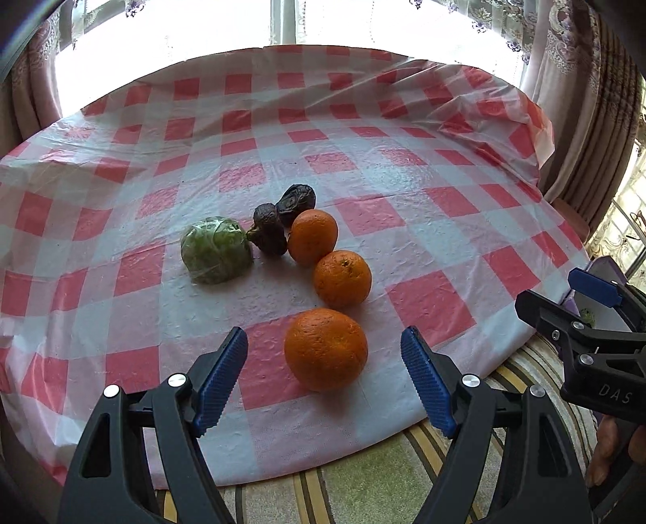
The wrapped green fruit at [215, 249] has a depth from the camera of 0.165 m.
The spot at pixel [441, 360] lies at roughly 0.083 m from the camera.
Between the spot at pixel [162, 337] and the spot at pixel [469, 167], the one lying at greater depth is the spot at pixel [469, 167].
The distance between the lens and the spot at pixel [511, 335] is 0.151 m.
The spot at pixel [317, 226] sits 0.166 m from the camera.
